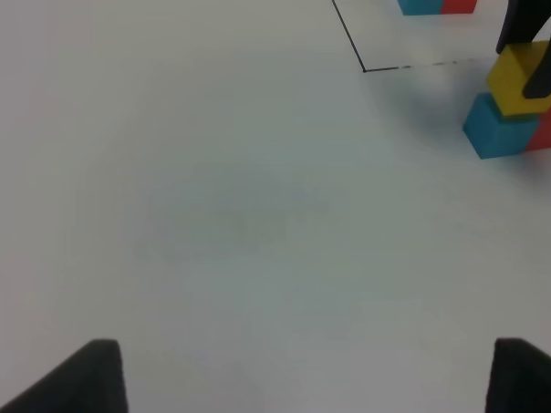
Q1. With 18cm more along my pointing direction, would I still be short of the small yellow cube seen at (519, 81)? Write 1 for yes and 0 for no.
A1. 1

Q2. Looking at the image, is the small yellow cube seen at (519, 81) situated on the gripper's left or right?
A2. The answer is right.

